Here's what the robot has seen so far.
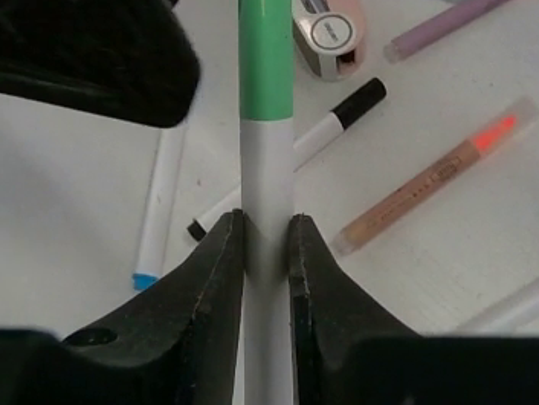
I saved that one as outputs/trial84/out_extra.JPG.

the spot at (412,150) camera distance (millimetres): 296
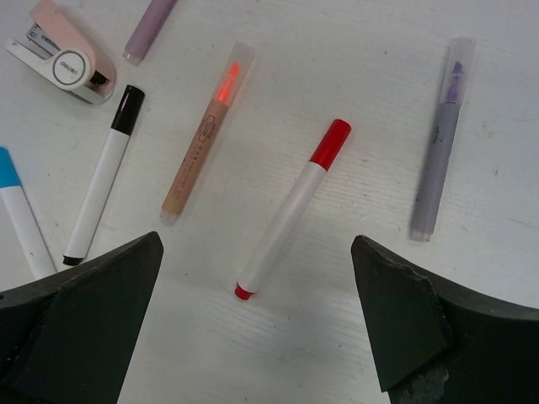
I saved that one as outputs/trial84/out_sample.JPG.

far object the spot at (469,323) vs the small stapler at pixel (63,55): small stapler at pixel (63,55)
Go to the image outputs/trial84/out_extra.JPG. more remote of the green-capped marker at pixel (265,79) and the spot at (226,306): green-capped marker at pixel (265,79)
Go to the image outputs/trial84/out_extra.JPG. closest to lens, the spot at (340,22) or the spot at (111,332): spot at (111,332)
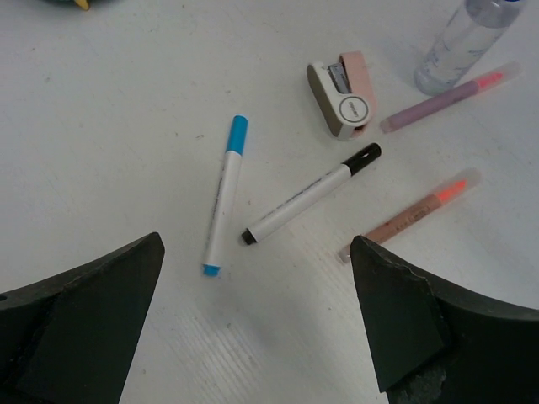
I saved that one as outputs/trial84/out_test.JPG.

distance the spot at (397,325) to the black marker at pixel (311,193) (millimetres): 155
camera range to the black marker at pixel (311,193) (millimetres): 245
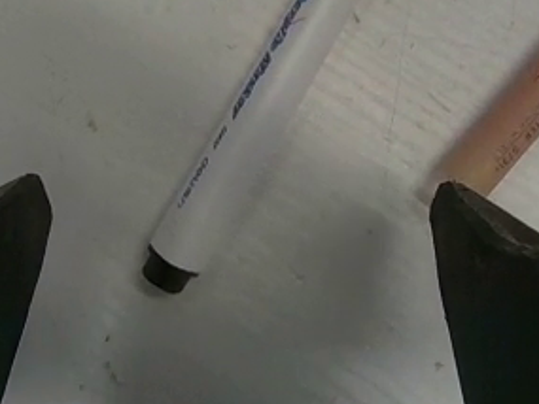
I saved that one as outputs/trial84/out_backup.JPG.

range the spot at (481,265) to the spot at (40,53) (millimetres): 105
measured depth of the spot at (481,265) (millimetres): 119
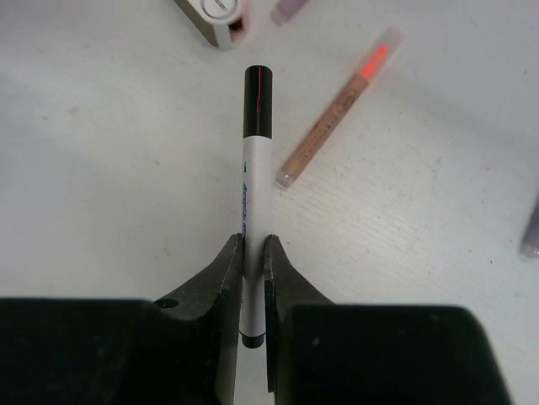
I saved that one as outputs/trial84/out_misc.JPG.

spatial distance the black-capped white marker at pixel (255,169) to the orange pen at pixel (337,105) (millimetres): 92
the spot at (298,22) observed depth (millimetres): 215
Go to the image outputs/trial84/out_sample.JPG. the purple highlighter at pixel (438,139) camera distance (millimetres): 189
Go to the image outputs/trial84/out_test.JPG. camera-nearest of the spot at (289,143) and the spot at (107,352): spot at (107,352)
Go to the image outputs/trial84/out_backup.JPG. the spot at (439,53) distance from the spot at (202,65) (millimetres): 54
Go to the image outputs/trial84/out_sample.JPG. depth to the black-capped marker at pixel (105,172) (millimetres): 211
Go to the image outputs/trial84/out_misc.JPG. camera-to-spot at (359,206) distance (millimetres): 203
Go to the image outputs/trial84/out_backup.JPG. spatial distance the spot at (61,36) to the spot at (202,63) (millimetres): 32
